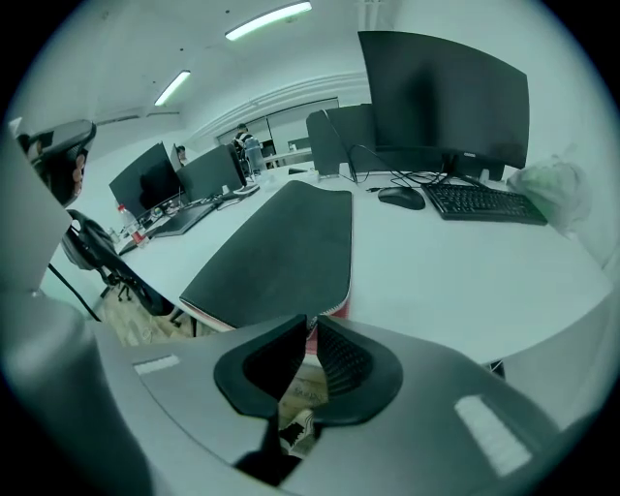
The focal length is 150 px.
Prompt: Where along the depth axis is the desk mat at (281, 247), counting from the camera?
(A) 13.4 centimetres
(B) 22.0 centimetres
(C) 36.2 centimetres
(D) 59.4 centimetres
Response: (B)

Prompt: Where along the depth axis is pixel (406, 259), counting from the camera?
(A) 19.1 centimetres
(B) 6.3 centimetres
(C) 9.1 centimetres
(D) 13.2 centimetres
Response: (A)

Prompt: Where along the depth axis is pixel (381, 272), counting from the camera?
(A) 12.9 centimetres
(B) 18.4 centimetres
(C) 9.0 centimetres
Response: (B)

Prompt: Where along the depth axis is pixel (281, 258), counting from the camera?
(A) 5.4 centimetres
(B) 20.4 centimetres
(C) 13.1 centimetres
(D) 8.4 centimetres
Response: (B)

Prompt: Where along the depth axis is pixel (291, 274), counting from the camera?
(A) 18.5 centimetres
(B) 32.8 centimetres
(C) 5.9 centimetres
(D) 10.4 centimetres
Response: (A)

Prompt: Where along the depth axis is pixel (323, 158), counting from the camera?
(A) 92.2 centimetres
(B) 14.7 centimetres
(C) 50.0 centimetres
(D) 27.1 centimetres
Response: (C)

